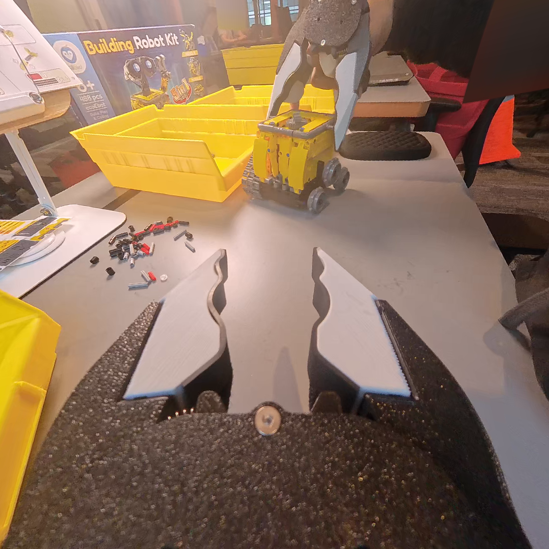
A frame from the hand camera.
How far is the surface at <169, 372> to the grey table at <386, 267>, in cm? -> Around 26.5 cm.
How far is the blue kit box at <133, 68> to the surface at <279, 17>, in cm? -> Around 107.4 cm.
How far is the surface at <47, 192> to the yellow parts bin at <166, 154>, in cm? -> Around 19.2 cm.
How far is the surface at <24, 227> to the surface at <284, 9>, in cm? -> Around 162.1 cm.
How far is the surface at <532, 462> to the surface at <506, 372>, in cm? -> Around 5.9 cm.
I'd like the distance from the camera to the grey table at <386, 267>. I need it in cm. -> Around 27.2 cm.
